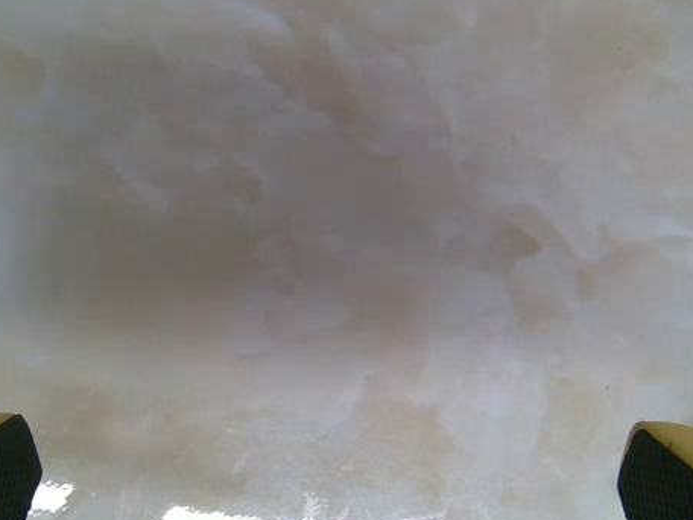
<question>How far is the surface at column 350, row 76 from where the picture was taken?</question>
<answer>The surface at column 350, row 76 sits about 13.8 cm away.</answer>
<question>In this image, is the surface at column 225, row 98 over 5 cm away from the camera?</question>
<answer>yes</answer>
<question>In this image, is the surface at column 269, row 429 over 5.9 cm away from the camera?</question>
<answer>yes</answer>
<question>How far off is the surface at column 143, row 295 from whoever took this picture?</question>
<answer>The depth is 13.4 cm.</answer>
<question>How far is the surface at column 549, row 88 from the surface at column 350, row 76?</question>
<answer>They're about 5.0 cm apart.</answer>
<question>The surface at column 640, row 84 — depth?</question>
<answer>Approximately 15.1 cm.</answer>
<question>Checking: how far is the surface at column 102, row 233 from my camera right now?</question>
<answer>Roughly 13.1 cm from the viewpoint.</answer>
